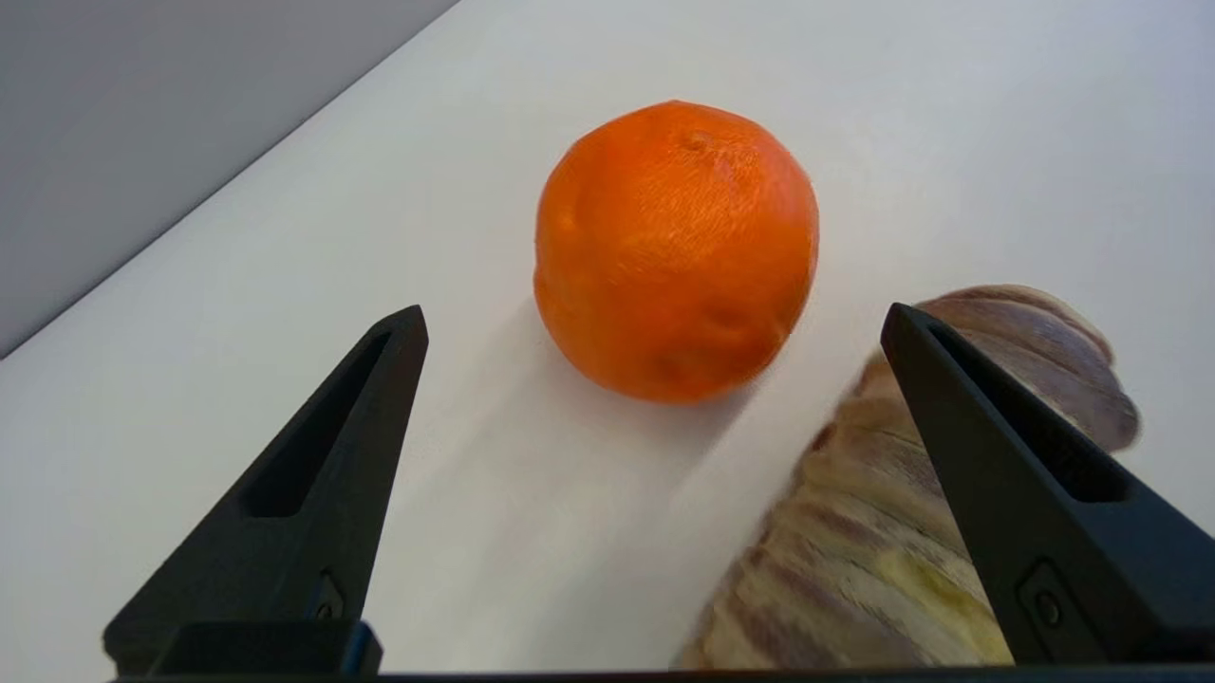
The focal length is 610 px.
check: width of the orange < 3.3 cm? -> no
Compute the depth of the bread roll in camera coordinates. -> In camera coordinates, the bread roll has a depth of 14.2 cm.
For this image, determine the depth of the orange. -> Relative to the camera, the orange sits at a depth of 13.2 cm.
